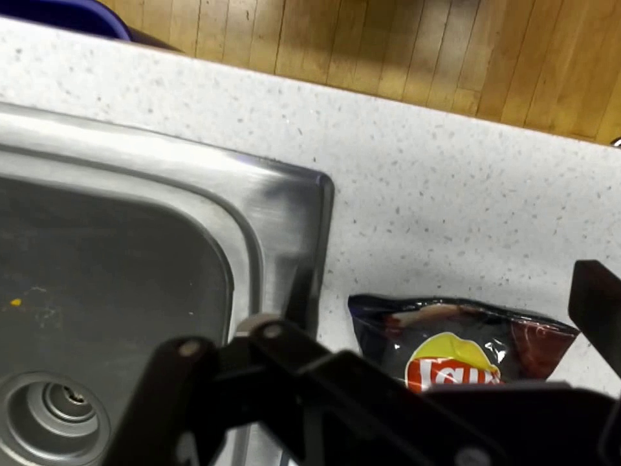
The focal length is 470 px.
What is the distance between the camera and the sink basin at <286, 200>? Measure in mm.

About 253mm.

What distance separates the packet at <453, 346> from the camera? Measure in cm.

The packet at <453, 346> sits about 24.4cm away.

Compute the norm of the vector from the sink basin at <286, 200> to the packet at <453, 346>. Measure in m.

Roughly 0.118m.

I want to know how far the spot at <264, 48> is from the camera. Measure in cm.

About 107.2cm from the camera.

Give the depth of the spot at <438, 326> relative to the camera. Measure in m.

The spot at <438, 326> sits about 0.250m away.

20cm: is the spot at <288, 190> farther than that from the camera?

yes

